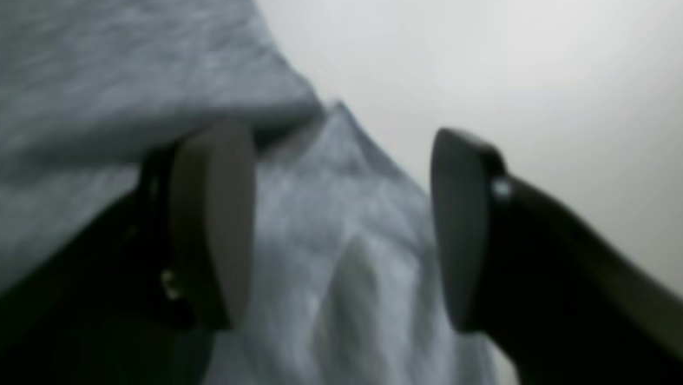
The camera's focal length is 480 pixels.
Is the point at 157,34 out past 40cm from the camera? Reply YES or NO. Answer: NO
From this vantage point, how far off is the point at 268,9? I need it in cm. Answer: That's 16.4cm.
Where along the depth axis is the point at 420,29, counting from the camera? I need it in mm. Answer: Close to 173mm.
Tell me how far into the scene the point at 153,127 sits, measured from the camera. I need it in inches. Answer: Somewhere near 5.9in.
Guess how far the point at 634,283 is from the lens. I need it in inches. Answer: That's 2.6in.
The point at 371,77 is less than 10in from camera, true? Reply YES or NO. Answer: YES
